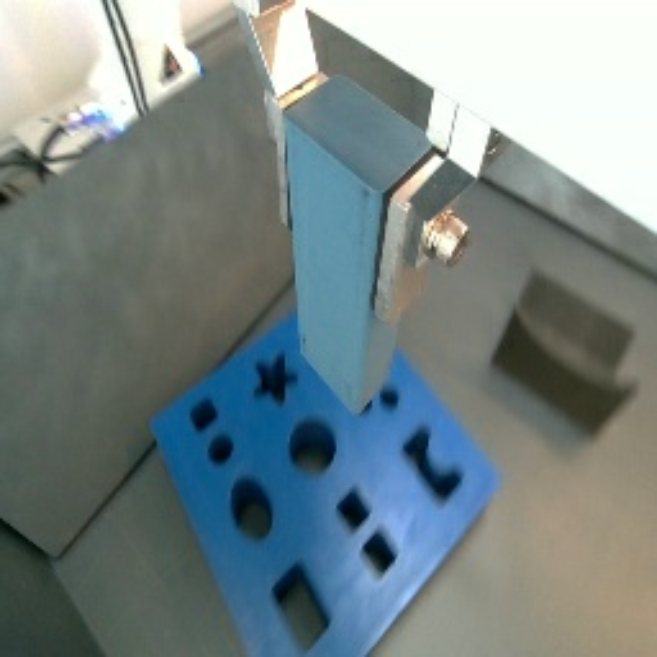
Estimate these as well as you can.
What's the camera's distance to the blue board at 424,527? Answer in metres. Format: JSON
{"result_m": 0.330}
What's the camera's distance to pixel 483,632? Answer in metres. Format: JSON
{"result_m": 0.337}
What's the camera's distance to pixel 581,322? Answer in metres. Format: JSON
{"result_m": 0.468}
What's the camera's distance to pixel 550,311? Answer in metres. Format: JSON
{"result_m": 0.480}
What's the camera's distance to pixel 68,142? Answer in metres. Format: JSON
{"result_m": 0.603}
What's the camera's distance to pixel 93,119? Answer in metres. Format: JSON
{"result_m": 0.608}
